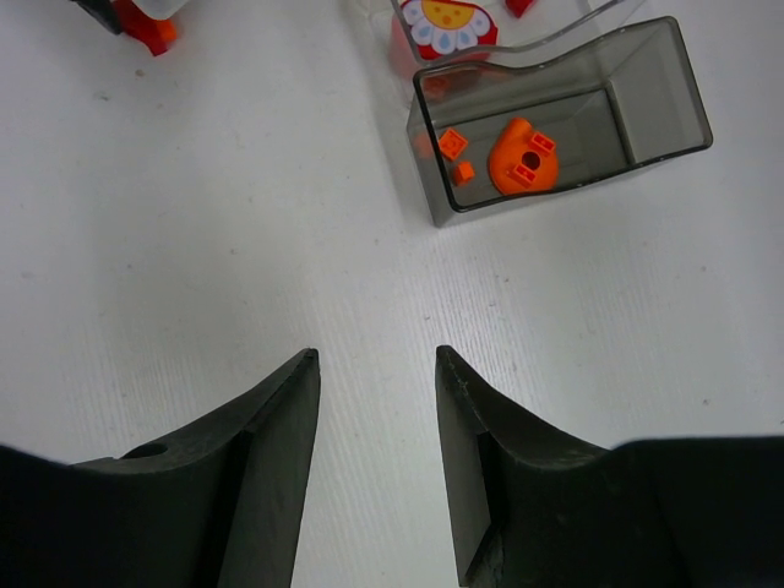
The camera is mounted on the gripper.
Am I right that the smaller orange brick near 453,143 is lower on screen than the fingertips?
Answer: No.
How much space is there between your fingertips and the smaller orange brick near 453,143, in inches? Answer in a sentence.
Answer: Distance from the claw tips to the smaller orange brick near 453,143 is estimated at 8.3 in.
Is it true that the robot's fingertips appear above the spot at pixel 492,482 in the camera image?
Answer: Yes.
